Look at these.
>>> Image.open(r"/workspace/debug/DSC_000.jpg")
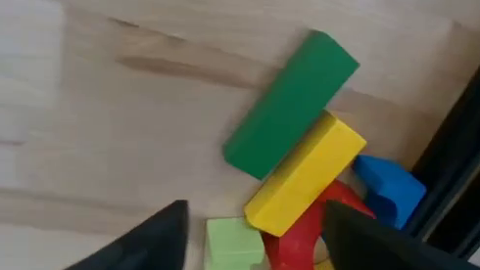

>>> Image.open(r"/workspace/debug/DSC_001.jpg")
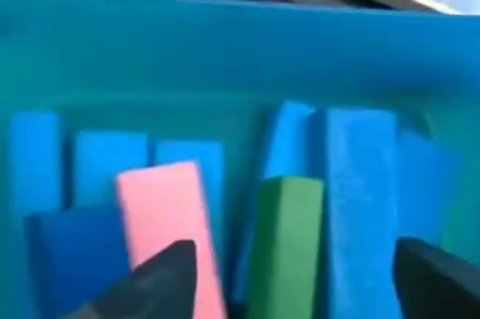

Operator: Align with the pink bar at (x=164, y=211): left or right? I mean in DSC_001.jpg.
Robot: left
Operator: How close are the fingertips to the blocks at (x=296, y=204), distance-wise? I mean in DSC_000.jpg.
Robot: ~0.078 m
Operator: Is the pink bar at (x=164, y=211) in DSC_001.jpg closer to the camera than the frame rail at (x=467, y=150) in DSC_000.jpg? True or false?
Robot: true
